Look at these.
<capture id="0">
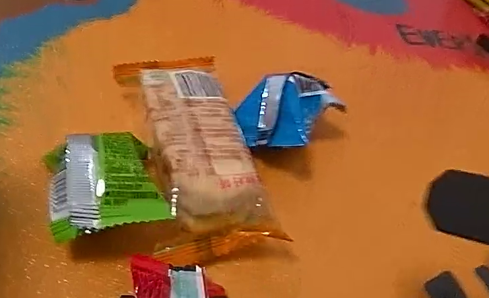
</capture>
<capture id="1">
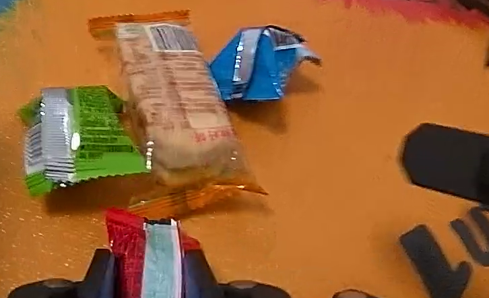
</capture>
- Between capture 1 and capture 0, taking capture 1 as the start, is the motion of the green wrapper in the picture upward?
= no
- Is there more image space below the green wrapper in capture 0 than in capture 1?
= no
